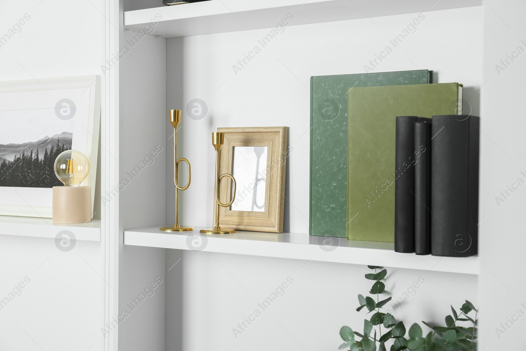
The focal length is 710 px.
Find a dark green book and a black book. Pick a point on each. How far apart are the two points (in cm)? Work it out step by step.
Dark green book: pixel (337, 143), depth ~ 124.2 cm
Black book: pixel (455, 185), depth ~ 103.7 cm
Gap in the image plane ~ 16.5 cm
Depth gap = 124.2 - 103.7 = 20.5 cm
Straight-line distance = sqrt(gap in the image plane**2 + depth gap**2) = sqrt(16.5**2 + 20.5**2) = 26.3 cm
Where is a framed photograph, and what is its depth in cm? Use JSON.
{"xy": [254, 178], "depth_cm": 132.2}
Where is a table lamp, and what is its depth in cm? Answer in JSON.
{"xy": [71, 189], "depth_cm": 137.9}
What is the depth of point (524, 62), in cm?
100.0
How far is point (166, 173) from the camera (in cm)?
142.4
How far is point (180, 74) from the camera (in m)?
1.416
